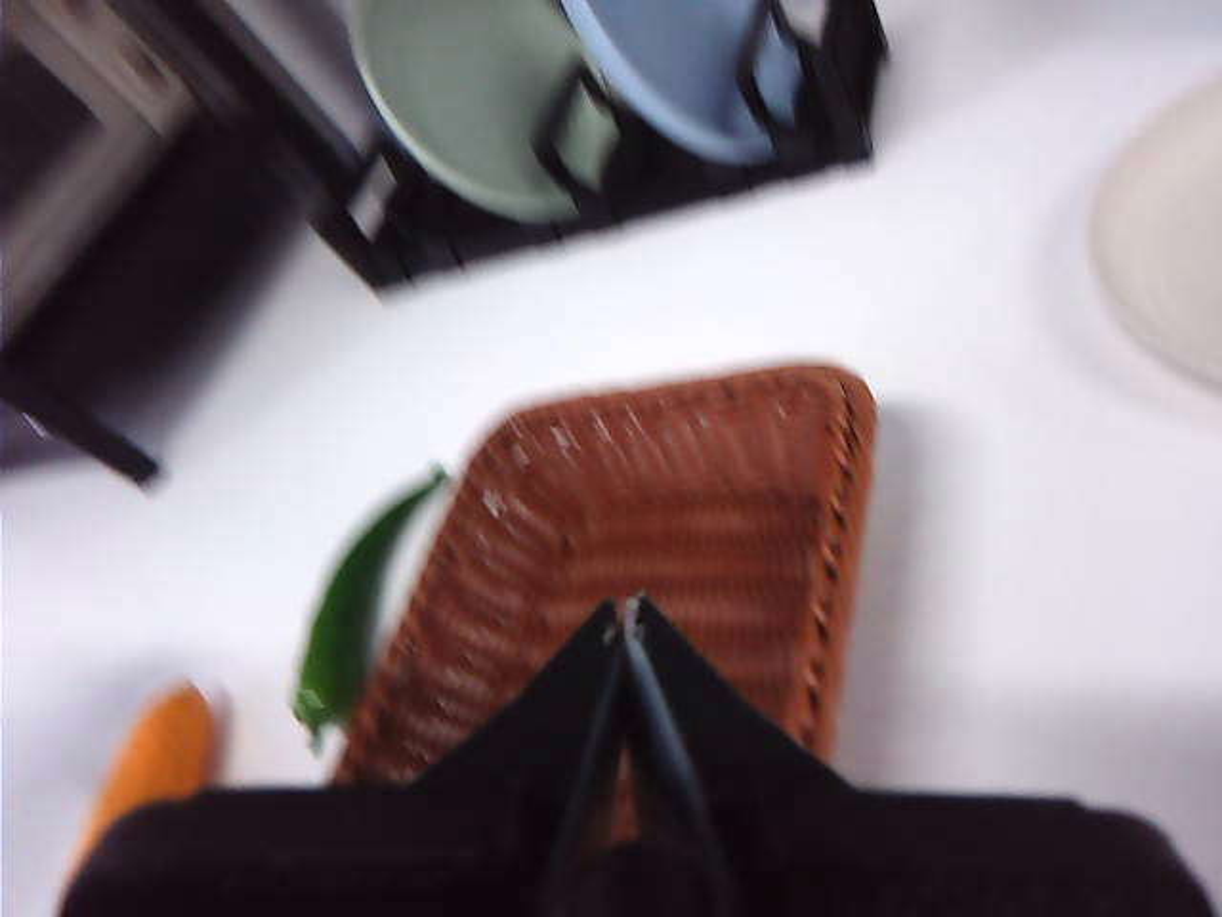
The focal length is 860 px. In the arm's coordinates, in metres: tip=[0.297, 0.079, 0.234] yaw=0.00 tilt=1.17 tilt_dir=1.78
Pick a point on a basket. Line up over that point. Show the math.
Basket: at (669, 497)
Going straight down, the gripper lands: below the picture
Gap right in the picture ≈ -0.071 m
Gap up in the picture ≈ 0.201 m
Picture right, in the arm's axes = (cos(yaw), sin(yaw)) = (cos(0.00), sin(0.00)) = (1.000, 0.000)
Picture up, in the arm's axes = (-sin(yaw), cos(yaw)) = (0.000, 1.000)
Move = gap right × picture right + gap up × picture up = -0.071 × (1.000, 0.000) + 0.201 × (0.000, 1.000) = (-0.071, 0.201) m
New position = tip + move = (0.297, 0.079) + (-0.071, 0.201) = (0.226, 0.280) m
Length of the move = √((-0.071)² + 0.201²) = 0.213 m
Lined up to begin with (within 0.02 m)? 0.213 ≥ 0.02, so no
